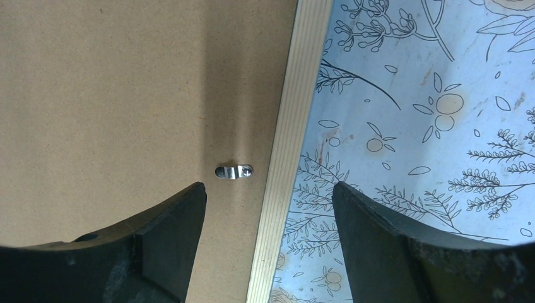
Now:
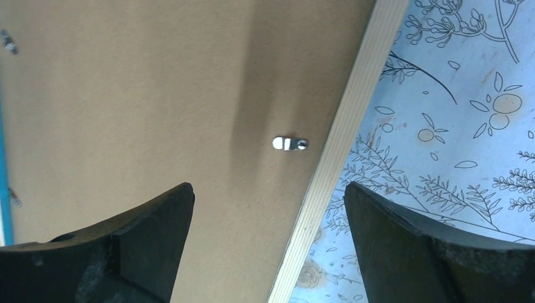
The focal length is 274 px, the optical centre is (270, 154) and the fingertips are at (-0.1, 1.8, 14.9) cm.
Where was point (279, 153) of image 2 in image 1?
[225, 183]
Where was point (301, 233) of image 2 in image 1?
[260, 265]
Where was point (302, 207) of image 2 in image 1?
[257, 238]
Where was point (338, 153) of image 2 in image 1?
[284, 175]
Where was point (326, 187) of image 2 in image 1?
[278, 213]
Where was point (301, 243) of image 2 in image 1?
[262, 275]
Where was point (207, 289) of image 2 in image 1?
out of view
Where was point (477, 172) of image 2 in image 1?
[431, 176]
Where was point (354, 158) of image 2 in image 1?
[305, 177]
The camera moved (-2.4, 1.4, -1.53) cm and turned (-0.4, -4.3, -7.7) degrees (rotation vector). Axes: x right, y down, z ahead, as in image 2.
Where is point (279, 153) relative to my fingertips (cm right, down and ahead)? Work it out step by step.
Match in image 1: (225, 183)
Lens distortion: small
Corrected for the turn = (225, 183) rotated by (0.4, 4.3, 7.7) degrees = (243, 176)
Shift in x = 243 − 279 = -36 px
Pixels from centre = 243 − 270 = -27 px
Depth = (focal length × move right − pixels from centre × move ahead) ÷ shift = (274 × (-2.4) − (-27) × (-1.53)) ÷ (-36) = (-657.6 − 41.31) ÷ (-36) = -698.91 ÷ (-36) = 19.4 cm
Right of the camera = (x − centre x) × depth ÷ focal length = (279 − 270) × 19.4 ÷ 274 = 0.6 cm
Down from the camera = (y − centre y) × depth ÷ focal length = (153 − 154) × 19.4 ÷ 274 = -0.1 cm
From the fingertips = (right, down, depth) − fingertips = (0.6, -0.1, 19.4) − (-0.1, 1.8, 14.9) = (0.7, -1.9, 4.5) cm
Between the fingers? no
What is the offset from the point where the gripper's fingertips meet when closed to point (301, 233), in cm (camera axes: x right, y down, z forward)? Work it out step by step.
Match in image 1: (260, 265)
Lens distortion: small
Corrected for the turn = (260, 265) rotated by (0.4, 4.3, 7.7) degrees = (266, 262)
Shift in x = 266 − 301 = -35 px
Pixels from centre = 266 − 270 = -4 px
Depth = (focal length × move right − pixels from centre × move ahead) ÷ shift = (274 × (-2.4) − (-4) × (-1.53)) ÷ (-35) = (-657.6 − 6.12) ÷ (-35) = -663.72 ÷ (-35) = 19.0 cm
Right of the camera = (x − centre x) × depth ÷ focal length = (301 − 270) × 19.0 ÷ 274 = 2.1 cm
Down from the camera = (y − centre y) × depth ÷ focal length = (233 − 154) × 19.0 ÷ 274 = 5.5 cm
From the fingertips = (right, down, depth) − fingertips = (2.1, 5.5, 19.0) − (-0.1, 1.8, 14.9) = (2.2, 3.7, 4.1) cm
Between the fingers? no
